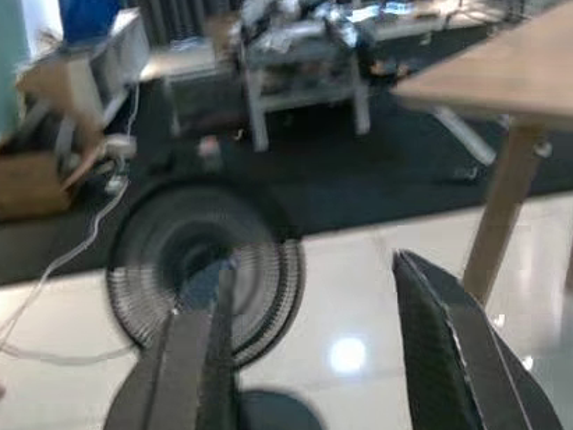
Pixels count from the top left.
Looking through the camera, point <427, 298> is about 9.1 cm away.
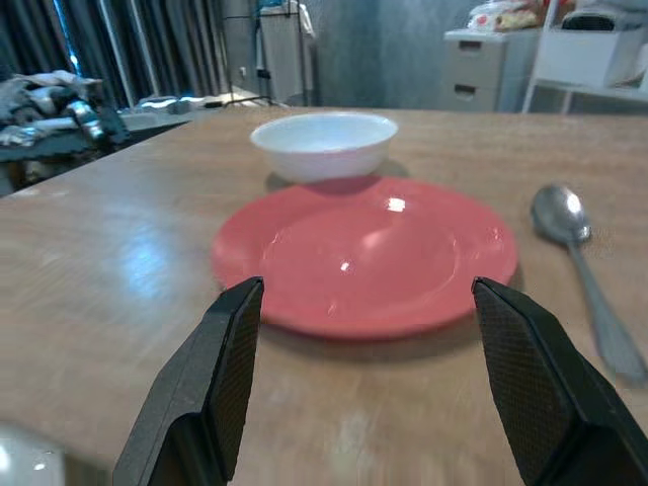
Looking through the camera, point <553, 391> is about 6.8 cm away.
